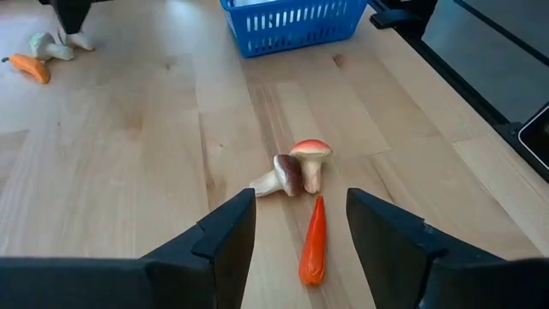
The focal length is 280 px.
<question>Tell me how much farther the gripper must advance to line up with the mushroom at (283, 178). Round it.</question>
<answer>0.06 meters</answer>
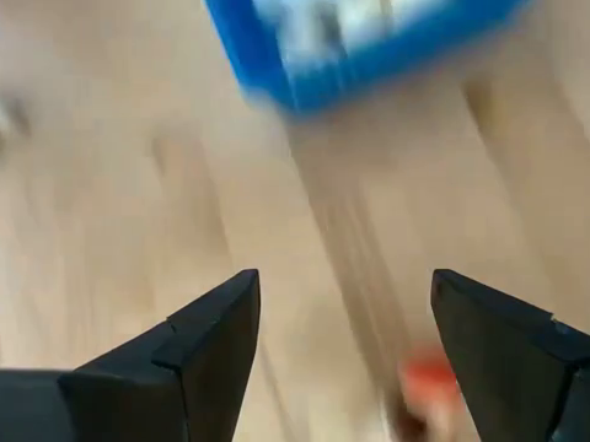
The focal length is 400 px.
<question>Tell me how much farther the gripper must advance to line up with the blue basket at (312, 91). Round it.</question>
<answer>0.10 meters</answer>
